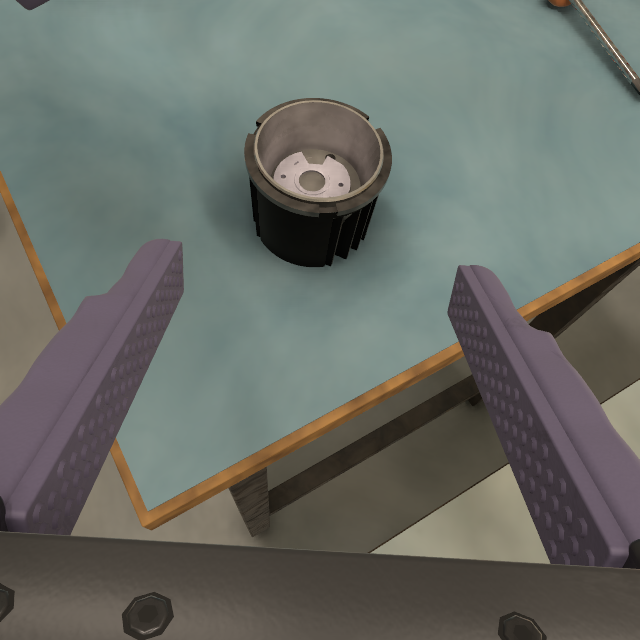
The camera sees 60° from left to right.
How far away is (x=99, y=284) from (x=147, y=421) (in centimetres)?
8.2

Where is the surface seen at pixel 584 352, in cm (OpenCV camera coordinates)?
(55.0, 6.8, 115.6)

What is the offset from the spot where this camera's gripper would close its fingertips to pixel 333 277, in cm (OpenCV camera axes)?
(0.8, -1.1, 14.2)

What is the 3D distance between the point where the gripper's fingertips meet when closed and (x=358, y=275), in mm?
146

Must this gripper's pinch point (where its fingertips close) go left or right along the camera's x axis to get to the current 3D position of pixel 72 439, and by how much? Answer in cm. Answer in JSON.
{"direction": "left", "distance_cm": 4.0}

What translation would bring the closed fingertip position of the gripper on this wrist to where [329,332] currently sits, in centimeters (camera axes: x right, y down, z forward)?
(0.5, 1.9, 12.7)

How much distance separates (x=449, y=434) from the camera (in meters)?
1.06

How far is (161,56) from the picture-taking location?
0.37 m

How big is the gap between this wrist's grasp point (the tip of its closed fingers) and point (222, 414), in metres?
0.13

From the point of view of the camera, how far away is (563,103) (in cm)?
38.3

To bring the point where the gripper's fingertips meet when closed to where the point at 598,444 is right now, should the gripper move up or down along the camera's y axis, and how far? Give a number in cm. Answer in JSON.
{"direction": "down", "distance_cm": 3.4}

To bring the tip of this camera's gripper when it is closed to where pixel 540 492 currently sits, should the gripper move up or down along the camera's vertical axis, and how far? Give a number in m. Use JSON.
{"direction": "down", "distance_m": 0.044}

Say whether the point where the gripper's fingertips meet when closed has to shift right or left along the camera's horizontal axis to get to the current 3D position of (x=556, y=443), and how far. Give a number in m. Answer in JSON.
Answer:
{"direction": "right", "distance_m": 0.042}

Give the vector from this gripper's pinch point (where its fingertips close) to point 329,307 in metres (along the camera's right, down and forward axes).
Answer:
(0.005, 0.006, 0.134)

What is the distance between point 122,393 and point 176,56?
32.8cm

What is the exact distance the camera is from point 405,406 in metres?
1.08

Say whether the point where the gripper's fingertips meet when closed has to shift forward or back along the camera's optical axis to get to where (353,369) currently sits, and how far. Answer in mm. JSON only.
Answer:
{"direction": "forward", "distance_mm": 119}

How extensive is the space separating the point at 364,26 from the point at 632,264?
0.40 meters

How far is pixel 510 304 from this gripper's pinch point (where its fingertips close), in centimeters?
5.5

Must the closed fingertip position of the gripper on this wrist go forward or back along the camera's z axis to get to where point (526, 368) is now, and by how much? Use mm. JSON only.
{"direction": "back", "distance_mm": 49}
